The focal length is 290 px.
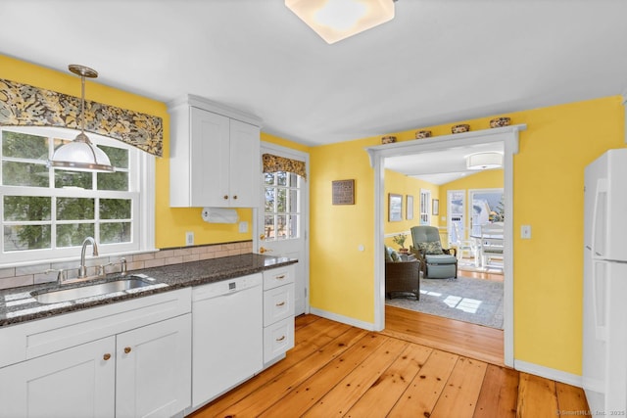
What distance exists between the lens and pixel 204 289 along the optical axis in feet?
6.75

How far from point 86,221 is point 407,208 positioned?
21.2 ft

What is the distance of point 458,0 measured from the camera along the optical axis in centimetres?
124

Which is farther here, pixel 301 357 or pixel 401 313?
pixel 401 313

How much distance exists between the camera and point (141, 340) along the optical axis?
172 centimetres

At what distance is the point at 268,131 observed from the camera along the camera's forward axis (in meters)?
3.29

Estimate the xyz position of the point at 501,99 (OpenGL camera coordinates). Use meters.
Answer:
(1.50, 0.88, -2.31)

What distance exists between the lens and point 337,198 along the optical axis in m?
3.73

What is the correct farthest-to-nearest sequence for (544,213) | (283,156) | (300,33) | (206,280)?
(283,156)
(544,213)
(206,280)
(300,33)

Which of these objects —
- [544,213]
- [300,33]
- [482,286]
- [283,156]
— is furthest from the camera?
[482,286]

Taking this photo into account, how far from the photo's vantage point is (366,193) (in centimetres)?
351

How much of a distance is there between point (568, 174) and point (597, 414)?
66.5 inches

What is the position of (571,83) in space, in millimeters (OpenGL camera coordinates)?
(1804, 877, -2023)

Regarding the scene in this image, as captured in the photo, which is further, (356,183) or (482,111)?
(356,183)

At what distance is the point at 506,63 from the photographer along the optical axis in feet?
5.82

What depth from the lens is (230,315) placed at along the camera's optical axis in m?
2.22

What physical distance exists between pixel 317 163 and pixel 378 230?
4.04 feet

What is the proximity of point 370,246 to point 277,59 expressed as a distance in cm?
236

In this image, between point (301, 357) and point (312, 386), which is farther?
point (301, 357)

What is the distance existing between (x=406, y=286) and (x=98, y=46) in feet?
14.5

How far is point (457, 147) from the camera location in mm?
2848

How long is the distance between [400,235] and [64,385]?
6135mm

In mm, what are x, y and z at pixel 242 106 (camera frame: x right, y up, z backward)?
(-617, 893, -2514)
